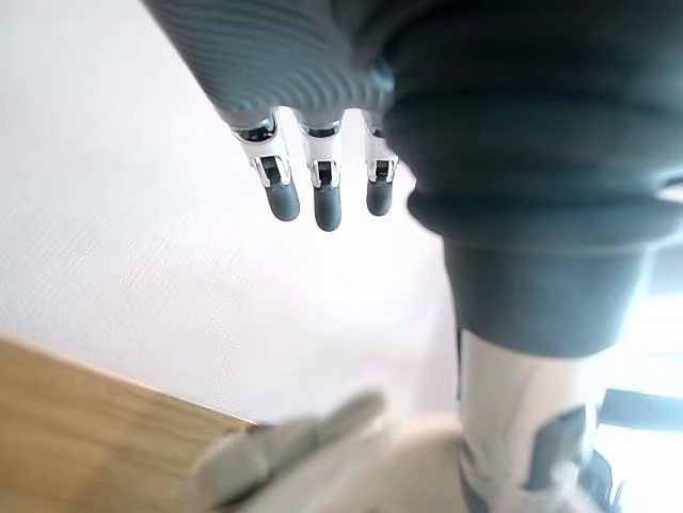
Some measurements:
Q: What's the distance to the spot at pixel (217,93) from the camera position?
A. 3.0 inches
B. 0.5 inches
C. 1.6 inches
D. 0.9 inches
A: A
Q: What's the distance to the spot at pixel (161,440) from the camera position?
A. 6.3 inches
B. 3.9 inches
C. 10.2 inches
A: B
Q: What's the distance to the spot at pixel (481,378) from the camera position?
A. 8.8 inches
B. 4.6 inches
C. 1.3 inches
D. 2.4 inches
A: D
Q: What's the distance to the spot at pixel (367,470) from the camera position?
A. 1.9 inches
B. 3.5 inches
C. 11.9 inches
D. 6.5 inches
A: B
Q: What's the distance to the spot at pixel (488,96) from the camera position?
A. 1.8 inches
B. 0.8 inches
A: A
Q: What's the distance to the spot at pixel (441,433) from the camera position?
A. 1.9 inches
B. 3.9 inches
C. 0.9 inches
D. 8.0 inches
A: B
